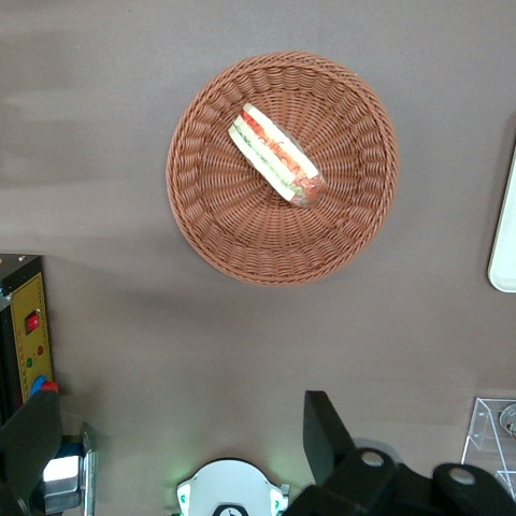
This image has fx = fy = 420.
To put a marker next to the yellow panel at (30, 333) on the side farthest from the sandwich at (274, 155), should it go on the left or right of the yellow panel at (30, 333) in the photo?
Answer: left
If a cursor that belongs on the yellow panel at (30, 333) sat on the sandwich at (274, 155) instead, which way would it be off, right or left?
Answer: right
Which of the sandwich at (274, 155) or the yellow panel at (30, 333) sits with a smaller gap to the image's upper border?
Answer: the sandwich
